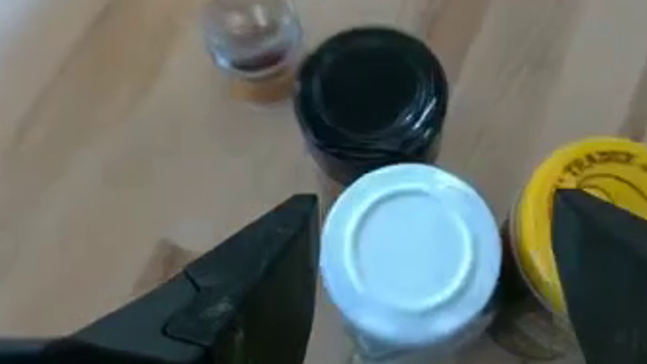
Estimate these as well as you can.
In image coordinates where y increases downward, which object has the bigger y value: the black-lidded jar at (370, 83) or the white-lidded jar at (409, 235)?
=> the white-lidded jar
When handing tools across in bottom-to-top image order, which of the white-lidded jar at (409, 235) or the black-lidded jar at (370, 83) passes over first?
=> the white-lidded jar
